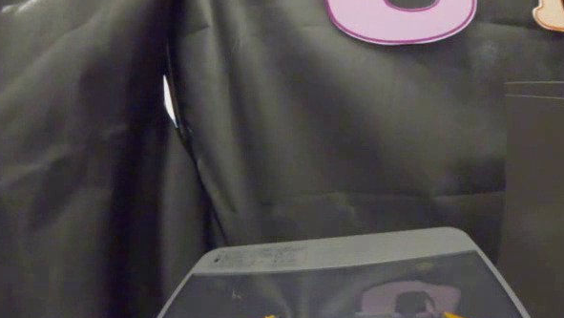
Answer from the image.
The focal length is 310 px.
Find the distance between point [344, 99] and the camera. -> 0.477m
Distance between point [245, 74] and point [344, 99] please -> 0.166m
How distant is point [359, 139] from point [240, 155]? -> 0.191m
